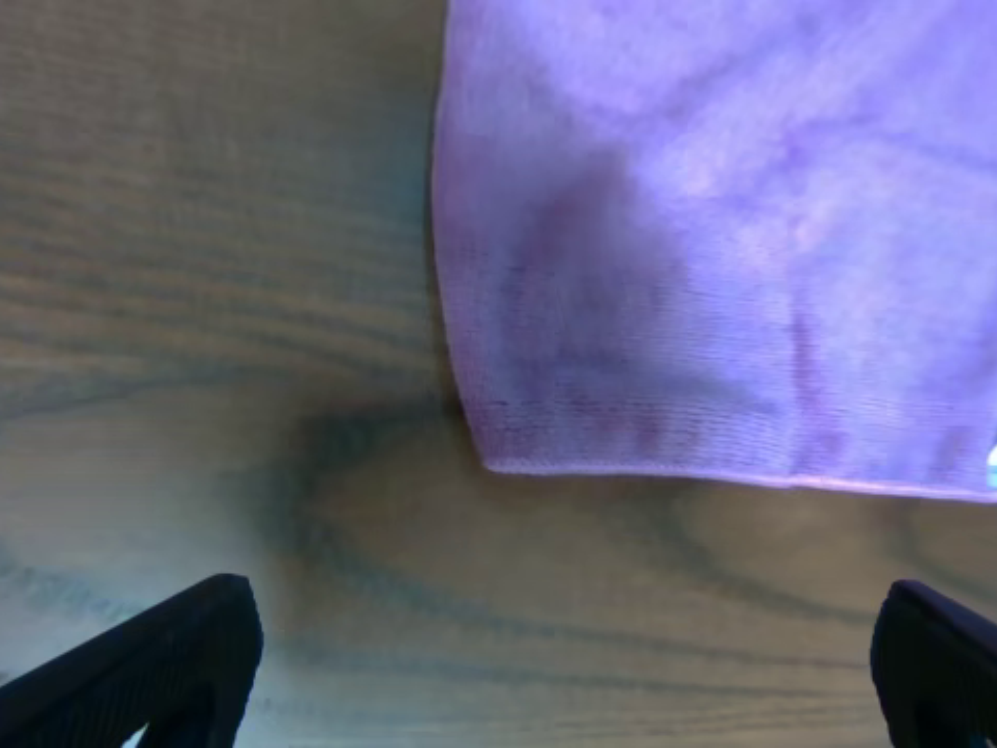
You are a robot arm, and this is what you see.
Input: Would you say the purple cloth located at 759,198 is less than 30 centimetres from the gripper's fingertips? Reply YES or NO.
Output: YES
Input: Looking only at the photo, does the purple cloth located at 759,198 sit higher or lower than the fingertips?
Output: higher
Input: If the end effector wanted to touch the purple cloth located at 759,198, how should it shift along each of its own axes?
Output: right 7.3 centimetres; up 2.3 centimetres; forward 17.6 centimetres
